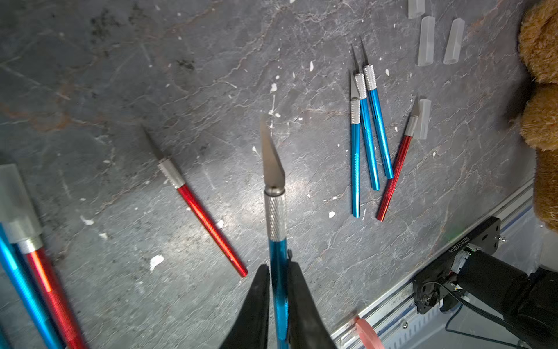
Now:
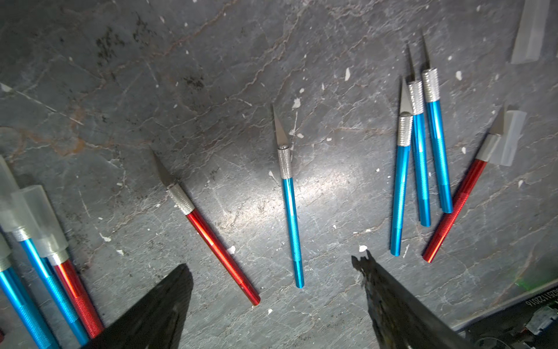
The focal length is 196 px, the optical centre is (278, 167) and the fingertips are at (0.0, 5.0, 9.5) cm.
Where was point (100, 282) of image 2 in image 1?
[78, 273]
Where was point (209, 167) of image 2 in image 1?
[199, 143]
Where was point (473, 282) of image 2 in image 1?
[413, 237]
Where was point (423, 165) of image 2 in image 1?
[370, 141]
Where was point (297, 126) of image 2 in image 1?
[274, 107]
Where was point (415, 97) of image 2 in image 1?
[360, 85]
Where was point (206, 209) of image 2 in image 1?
[196, 184]
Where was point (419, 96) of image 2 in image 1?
[362, 85]
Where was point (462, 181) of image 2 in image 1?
[397, 153]
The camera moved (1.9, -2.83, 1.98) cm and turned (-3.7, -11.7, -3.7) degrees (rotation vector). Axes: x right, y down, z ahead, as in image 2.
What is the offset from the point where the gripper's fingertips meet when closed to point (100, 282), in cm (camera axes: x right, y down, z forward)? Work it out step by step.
In image 1: (78, 273)
Lens distortion: small
With the camera's turn undone = (78, 273) rotated by (3.7, 11.7, 3.7) degrees = (146, 233)
Parallax in y = 233 − 282 = -49 px
Pixels from centre = 233 − 167 = 66 px
Depth = (focal length × move down − pixels from centre × move ahead) / parallax = (196 × (-2.83) − 66 × 1.98) / (-49) = (-554.68 − 130.68) / (-49) = -685.36 / (-49) = 14.0 cm
Right of the camera ≈ -12.7 cm
Down from the camera ≈ 7.8 cm
From the fingertips = (right, down, depth) − fingertips = (-12.7, 7.8, 14.0) − (0.0, 5.0, 9.5) = (-12.7, 2.8, 4.5) cm
Between the fingers? no
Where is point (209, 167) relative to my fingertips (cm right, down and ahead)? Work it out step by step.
In image 1: (199, 143)
Lens distortion: small
With the camera's turn undone = (199, 143) rotated by (3.7, 11.7, 3.7) degrees = (244, 128)
Parallax in y = 128 − 167 = -39 px
Pixels from centre = 128 − 167 = -39 px
Depth = (focal length × move down − pixels from centre × move ahead) / parallax = (196 × (-2.83) − (-39) × 1.98) / (-39) = (-554.68 − (-77.22)) / (-39) = -477.46 / (-39) = 12.2 cm
Right of the camera = (x − centre x) × depth / focal length = (209 − 278) × 12.2 / 196 = -4.3 cm
Down from the camera = (y − centre y) × depth / focal length = (167 − 167) × 12.2 / 196 = 0.0 cm
From the fingertips = (right, down, depth) − fingertips = (-4.3, 0.0, 12.2) − (0.0, 5.0, 9.5) = (-4.3, -5.0, 2.7) cm
Between the fingers? no
